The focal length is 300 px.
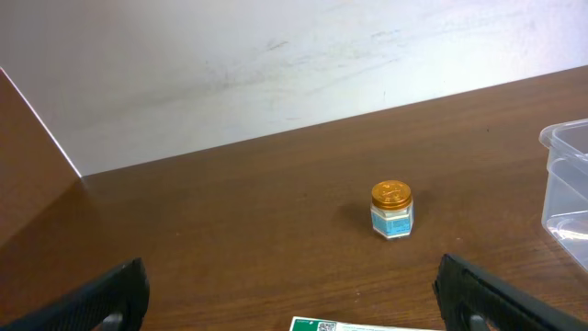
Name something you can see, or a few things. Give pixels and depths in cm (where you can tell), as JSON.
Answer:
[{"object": "small gold-lidded jar", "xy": [392, 211], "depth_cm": 29.7}, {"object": "white-and-green flat box", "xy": [358, 328]}]

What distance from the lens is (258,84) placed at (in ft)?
1.92

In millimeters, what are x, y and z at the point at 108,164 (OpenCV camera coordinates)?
(-422, -5, 671)

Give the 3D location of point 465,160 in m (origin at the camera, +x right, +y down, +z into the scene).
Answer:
(0.234, -0.008, 0.407)

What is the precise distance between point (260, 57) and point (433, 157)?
35.2 cm

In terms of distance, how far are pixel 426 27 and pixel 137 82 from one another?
1.825ft

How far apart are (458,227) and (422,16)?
39.8cm

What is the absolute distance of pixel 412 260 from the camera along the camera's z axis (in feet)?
0.96

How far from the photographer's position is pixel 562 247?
0.27 meters

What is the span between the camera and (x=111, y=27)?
531 mm

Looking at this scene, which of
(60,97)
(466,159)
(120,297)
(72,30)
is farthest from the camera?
(60,97)

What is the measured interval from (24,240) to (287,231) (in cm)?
46.3

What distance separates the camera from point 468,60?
1.859 ft

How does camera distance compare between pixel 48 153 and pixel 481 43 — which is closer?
pixel 481 43

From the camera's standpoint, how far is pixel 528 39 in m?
0.55

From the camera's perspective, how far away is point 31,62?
559mm

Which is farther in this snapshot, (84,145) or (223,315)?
(84,145)

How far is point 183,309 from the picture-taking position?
0.994 ft
